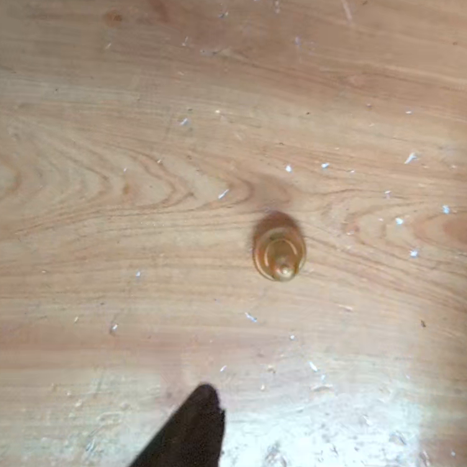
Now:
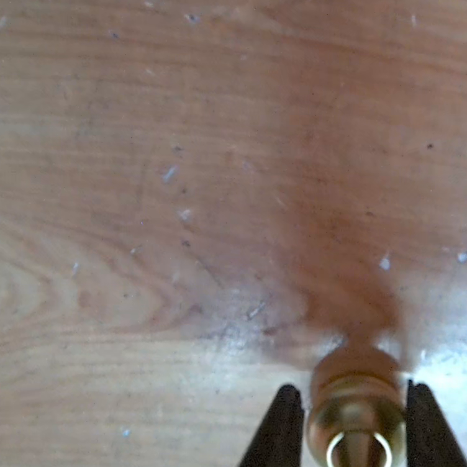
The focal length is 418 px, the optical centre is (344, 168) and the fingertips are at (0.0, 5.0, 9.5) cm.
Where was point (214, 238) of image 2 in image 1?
[204, 155]
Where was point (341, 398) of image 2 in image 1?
[266, 232]
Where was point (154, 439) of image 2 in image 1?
[155, 278]
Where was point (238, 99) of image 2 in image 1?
[222, 88]
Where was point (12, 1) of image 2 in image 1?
[115, 37]
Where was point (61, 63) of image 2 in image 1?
[136, 66]
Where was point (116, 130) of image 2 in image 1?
[160, 99]
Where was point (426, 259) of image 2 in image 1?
[307, 166]
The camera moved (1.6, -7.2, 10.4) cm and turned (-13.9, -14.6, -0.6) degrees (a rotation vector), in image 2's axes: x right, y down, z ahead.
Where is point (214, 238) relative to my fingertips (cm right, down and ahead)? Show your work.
Match in image 1: (204, 155)
Lens distortion: small
Corrected for the turn = (204, 155) rotated by (13.9, 14.6, 0.6) degrees = (314, 53)
Shift in y = 53 - 238 = -185 px
Pixels from centre = 53 - 168 = -115 px
Depth = (focal length * move down - pixels from centre * move ahead) / shift = (418 * (-7.2) - (-115) * 10.4) / (-185) = (-3009.6 - (-1196)) / (-185) = -1813.6 / (-185) = 9.8 cm
Right of the camera = (x - centre x) * depth / focal length = (214 - 344) * 9.8 / 418 = -3.0 cm
Down from the camera = (y - centre y) * depth / focal length = (238 - 168) * 9.8 / 418 = 1.6 cm
From the fingertips = (right, down, depth) - fingertips = (-3.0, 1.6, 9.8) - (0.0, 5.0, 9.5) = (-3.0, -3.4, 0.3) cm
Between the fingers? no
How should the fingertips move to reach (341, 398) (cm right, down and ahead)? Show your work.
Match in image 1: (266, 232)
Lens distortion: small
Corrected for the turn = (266, 232) rotated by (13.9, 14.6, 0.6) degrees = (374, 129)
Shift in y = 129 - 398 = -269 px
Pixels from centre = 129 - 168 = -39 px
Depth = (focal length * move down - pixels from centre * move ahead) / shift = (418 * (-7.2) - (-39) * 10.4) / (-269) = (-3009.6 - (-405.6)) / (-269) = -2604 / (-269) = 9.7 cm
Right of the camera: about -0.1 cm
Down from the camera: about 5.0 cm
From the fingertips = (right, down, depth) - fingertips = (-0.1, 5.0, 9.7) - (0.0, 5.0, 9.5) = (-0.1, 0.0, 0.2) cm
Between the fingers? yes
